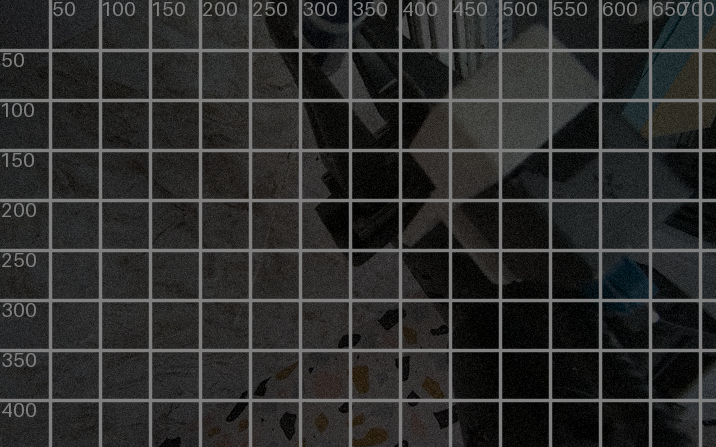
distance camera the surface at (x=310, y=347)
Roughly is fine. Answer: About 62 cm.
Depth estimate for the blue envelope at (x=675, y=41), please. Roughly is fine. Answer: About 51 cm.
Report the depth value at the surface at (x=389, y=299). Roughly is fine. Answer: About 63 cm.
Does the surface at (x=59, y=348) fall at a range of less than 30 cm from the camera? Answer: No.
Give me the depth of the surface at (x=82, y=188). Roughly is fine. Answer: About 33 cm.
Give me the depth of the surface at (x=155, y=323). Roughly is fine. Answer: About 46 cm.
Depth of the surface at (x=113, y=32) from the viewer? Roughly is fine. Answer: About 27 cm.
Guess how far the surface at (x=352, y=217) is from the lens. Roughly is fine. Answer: About 16 cm.
